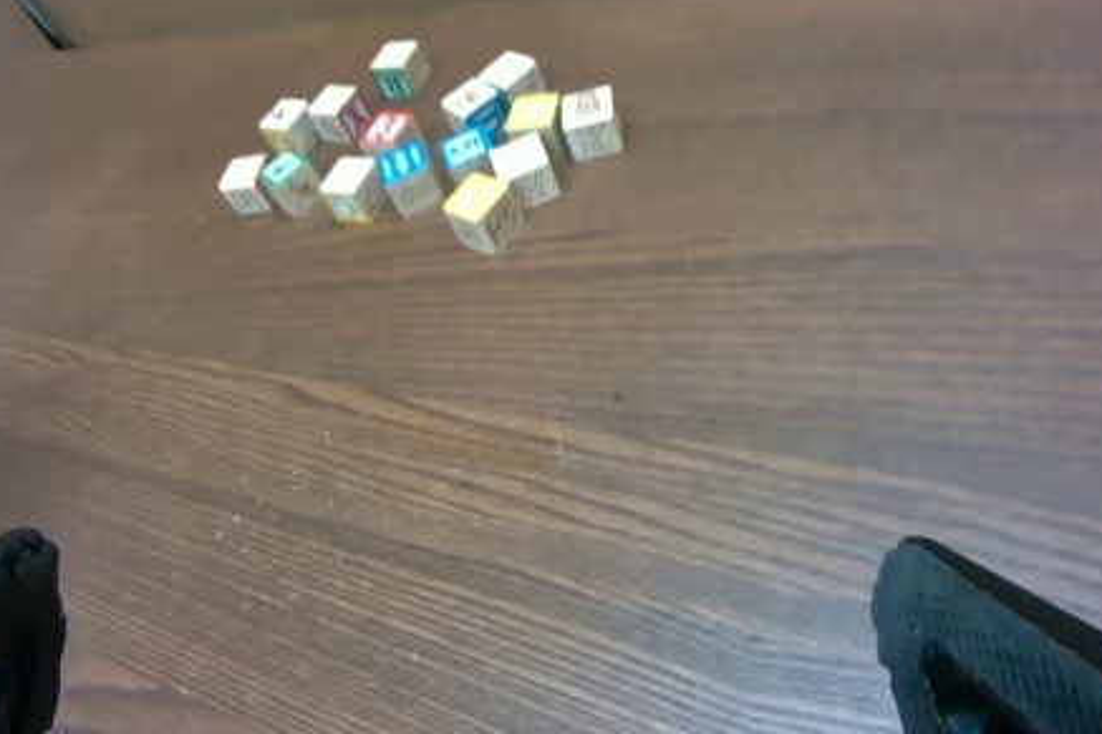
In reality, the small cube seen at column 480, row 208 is 4.2cm wide.
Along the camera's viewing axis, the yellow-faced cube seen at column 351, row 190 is 51.5cm out.
